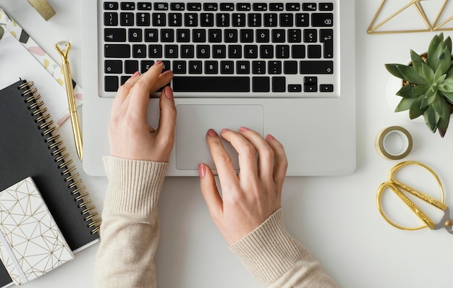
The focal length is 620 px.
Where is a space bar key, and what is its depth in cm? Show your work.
Location: (211, 84)
Edges: (173, 83), (250, 84)
Apparent size = √((250 - 173)² + (84 - 83)²) = 77 px
Actual size ≈ 9.3 cm
Distance = focal length × actual size / apparent size = 620 × 9.3 / 77 = 74.9 cm
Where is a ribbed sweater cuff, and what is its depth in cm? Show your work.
Location: (133, 184)
Edges: (107, 191), (164, 177)
Apparent size = √((164 - 107)² + (191 - 177)²) = 59 px
Actual size ≈ 6.9 cm
Distance = focal length × actual size / apparent size = 620 × 6.9 / 59 = 72.5 cm
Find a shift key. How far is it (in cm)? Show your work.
Location: (316, 67)
Edges: (300, 67), (333, 66)
Apparent size = √((333 - 300)² + (67 - 66)²) = 33 px
Actual size ≈ 3.9 cm
Distance = focal length × actual size / apparent size = 620 × 3.9 / 33 = 73.3 cm
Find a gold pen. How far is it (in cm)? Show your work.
Location: (71, 98)
Edges: (61, 41), (81, 160)
Apparent size = √((81 - 61)² + (160 - 41)²) = 121 px
Actual size ≈ 14.9 cm
Distance = focal length × actual size / apparent size = 620 × 14.9 / 121 = 76.3 cm
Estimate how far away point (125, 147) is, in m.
0.721
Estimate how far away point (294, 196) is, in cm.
77.4
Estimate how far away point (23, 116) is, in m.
0.757
